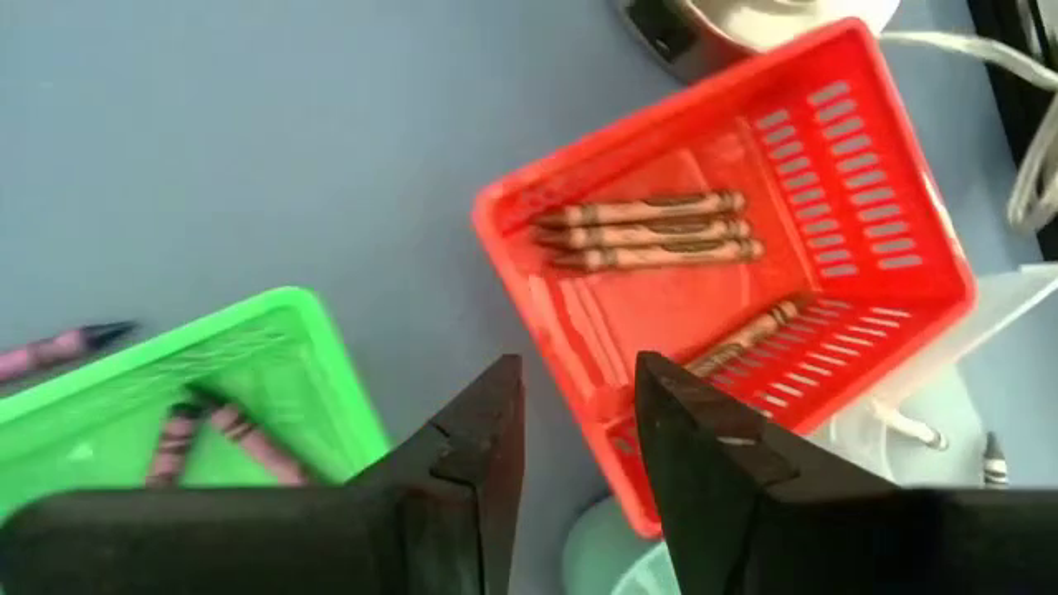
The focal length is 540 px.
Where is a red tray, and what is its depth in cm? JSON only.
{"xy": [827, 157], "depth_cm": 20.9}
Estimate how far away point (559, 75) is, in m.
0.210
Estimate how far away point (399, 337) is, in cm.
19.2
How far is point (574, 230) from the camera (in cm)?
20.0
